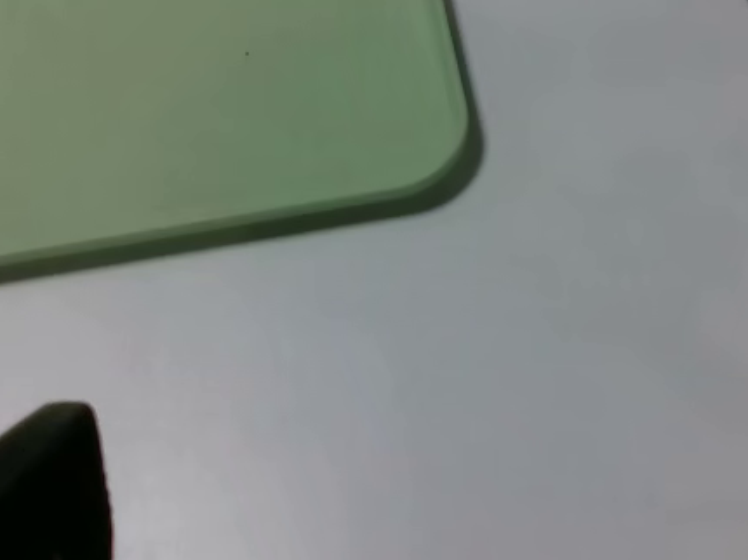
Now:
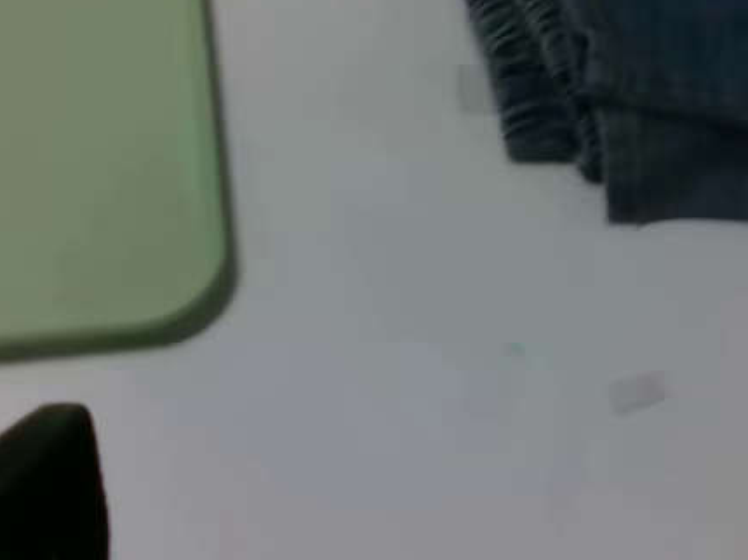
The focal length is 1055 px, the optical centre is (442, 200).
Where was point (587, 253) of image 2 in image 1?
out of view
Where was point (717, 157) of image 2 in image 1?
out of view
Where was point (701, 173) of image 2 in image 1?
out of view
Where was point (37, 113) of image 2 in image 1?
[278, 10]
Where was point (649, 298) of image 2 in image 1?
out of view
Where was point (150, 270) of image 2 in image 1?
[398, 144]
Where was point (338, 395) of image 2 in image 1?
[593, 249]
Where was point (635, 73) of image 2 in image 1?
out of view
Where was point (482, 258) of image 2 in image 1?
[730, 104]
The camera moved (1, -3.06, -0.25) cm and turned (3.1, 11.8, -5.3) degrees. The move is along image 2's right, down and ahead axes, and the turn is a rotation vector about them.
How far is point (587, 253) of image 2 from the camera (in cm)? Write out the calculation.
In image 1: out of view, so can't triangulate
Depth by eye ≈ 42.6 cm
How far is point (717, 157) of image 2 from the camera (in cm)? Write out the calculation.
In image 1: out of view, so can't triangulate
Depth by eye ≈ 44.3 cm
